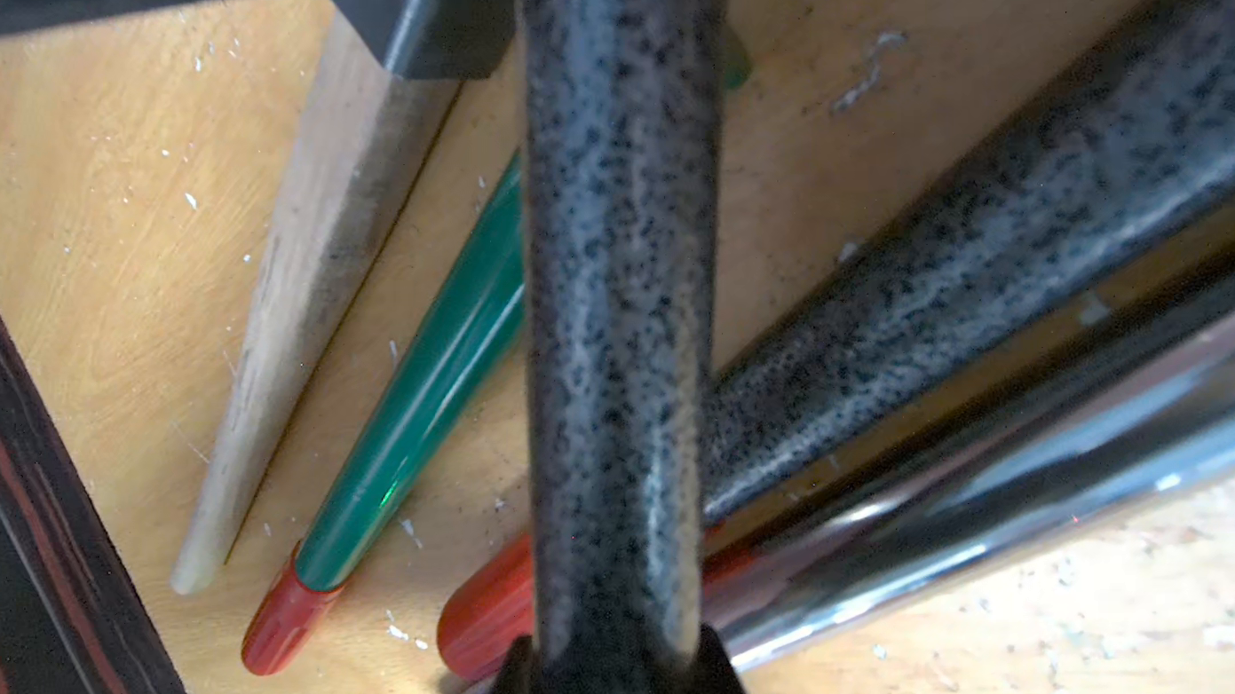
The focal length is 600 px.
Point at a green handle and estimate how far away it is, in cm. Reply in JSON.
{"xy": [474, 316], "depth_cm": 14.1}
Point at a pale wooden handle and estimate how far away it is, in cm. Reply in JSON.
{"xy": [374, 116], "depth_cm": 13.2}
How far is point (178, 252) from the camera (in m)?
0.259
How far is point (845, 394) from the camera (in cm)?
9.3
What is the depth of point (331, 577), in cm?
21.3
